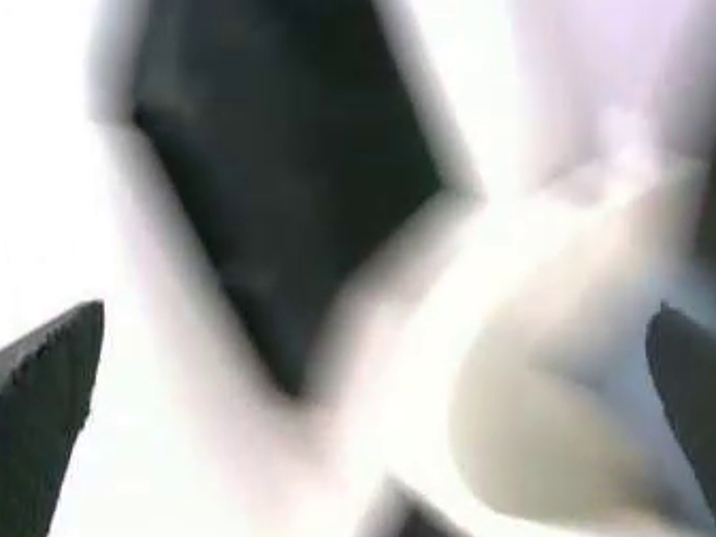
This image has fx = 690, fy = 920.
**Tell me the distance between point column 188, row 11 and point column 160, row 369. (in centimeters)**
22.1 cm.

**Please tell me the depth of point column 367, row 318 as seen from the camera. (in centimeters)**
69.7 cm.

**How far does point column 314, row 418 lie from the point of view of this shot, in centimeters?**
63.9 cm.

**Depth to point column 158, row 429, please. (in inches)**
20.9 in.

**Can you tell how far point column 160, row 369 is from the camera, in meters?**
0.539 m.

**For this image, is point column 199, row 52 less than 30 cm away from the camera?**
No.

